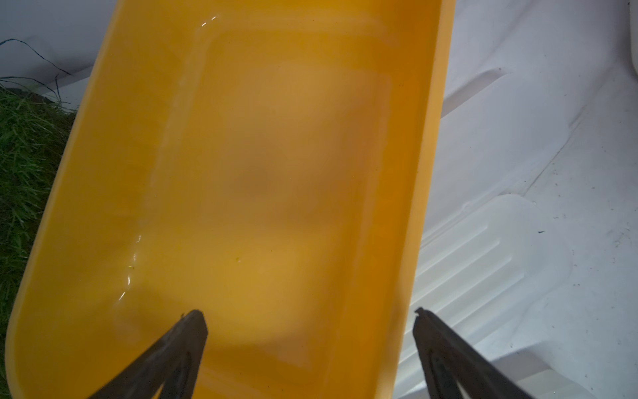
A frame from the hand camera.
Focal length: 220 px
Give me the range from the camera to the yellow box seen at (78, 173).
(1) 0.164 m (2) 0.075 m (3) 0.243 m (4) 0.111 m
(1) 0.164 m
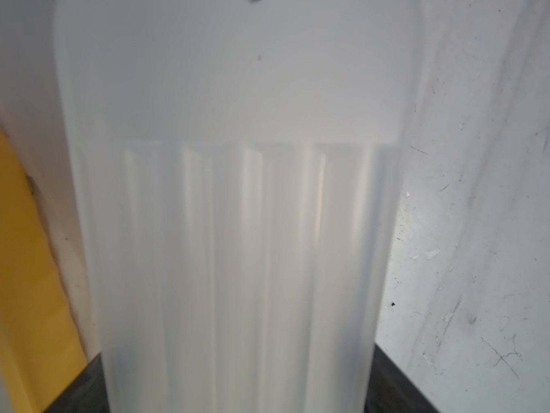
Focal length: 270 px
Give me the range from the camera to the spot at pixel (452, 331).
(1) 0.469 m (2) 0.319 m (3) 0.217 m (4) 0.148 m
(3) 0.217 m
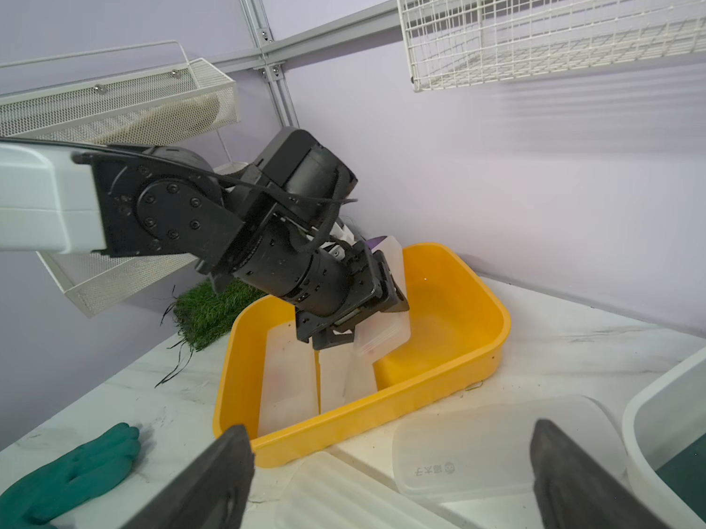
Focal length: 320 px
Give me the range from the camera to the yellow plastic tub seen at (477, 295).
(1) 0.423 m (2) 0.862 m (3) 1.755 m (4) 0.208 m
(1) 0.423 m
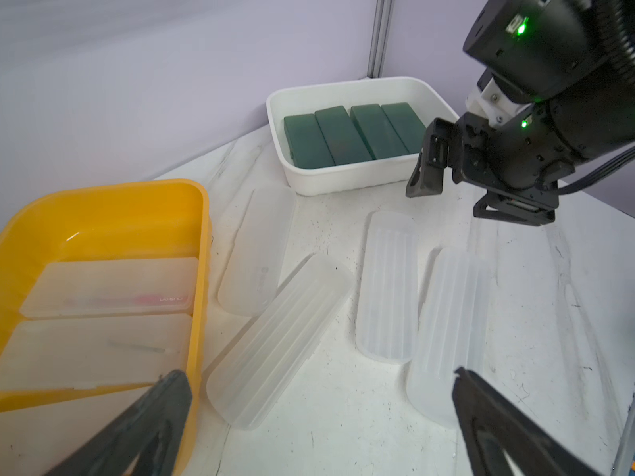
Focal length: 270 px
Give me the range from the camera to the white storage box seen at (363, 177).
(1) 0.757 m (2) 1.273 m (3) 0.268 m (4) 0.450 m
(4) 0.450 m
